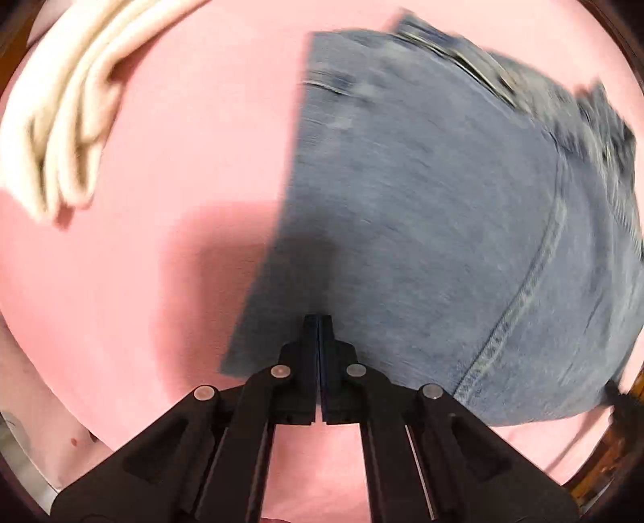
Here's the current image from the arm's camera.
Can you tell how far point [136, 147] is from the camera, in inches? Tell me briefly.
Answer:
Around 3.8 inches.
Can you tell how far the pink sheet at [181, 161] is from the camera, in inches? Tell me briefly.
Answer:
Around 4.0 inches.
Can you tell how far point [365, 337] is from the camera, in inches? Tell me briefly.
Answer:
Around 5.1 inches.
Can you tell how far the folded jeans at [443, 225] is from the camera, in inches? Tell me briefly.
Answer:
Around 5.3 inches.
